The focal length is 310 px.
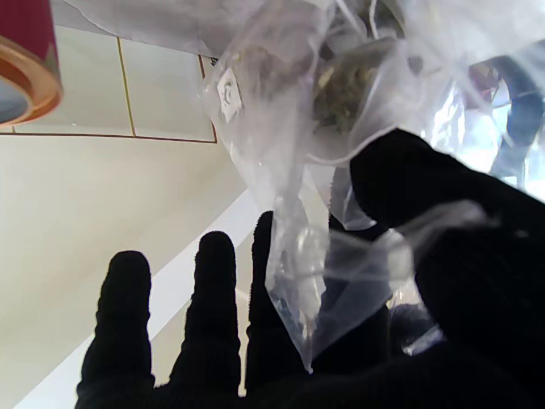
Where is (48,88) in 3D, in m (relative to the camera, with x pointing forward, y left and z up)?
(0.104, 0.073, 0.038)

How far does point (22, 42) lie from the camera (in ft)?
0.27

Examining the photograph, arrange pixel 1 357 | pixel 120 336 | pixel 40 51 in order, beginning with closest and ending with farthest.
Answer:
pixel 40 51
pixel 120 336
pixel 1 357

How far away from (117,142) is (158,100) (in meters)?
0.08

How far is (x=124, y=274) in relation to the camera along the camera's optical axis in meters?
0.13

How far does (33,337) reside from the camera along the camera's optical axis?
0.999 feet

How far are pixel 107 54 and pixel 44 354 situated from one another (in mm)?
332

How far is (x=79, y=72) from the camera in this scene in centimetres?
35.5

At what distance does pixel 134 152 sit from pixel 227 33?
0.18 m

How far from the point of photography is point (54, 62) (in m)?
0.10

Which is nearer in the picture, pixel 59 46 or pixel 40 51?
pixel 40 51

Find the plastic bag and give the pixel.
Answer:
(296, 267)

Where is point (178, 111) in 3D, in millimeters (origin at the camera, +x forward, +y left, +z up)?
(418, 124, 123)

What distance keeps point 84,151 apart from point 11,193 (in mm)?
79

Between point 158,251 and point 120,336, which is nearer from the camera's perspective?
point 120,336

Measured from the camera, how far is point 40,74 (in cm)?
9.5

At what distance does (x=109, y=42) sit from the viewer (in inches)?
14.78

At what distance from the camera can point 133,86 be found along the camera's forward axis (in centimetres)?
38.6
